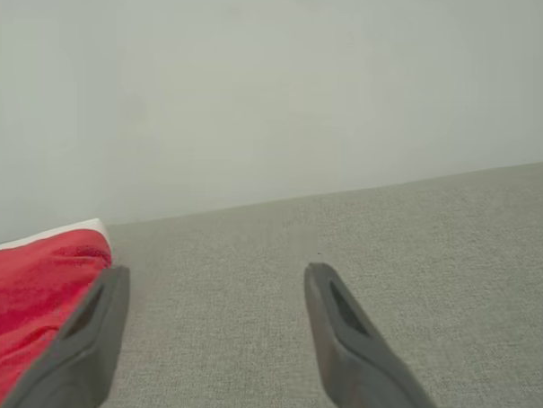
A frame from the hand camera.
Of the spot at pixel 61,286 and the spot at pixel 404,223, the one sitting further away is the spot at pixel 404,223.
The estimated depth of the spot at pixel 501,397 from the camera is 21.7 cm.
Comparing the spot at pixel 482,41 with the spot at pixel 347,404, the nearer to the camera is the spot at pixel 347,404.
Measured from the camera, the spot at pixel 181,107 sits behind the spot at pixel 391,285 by 29.2 cm.
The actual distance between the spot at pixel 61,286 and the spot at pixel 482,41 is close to 53.9 cm.
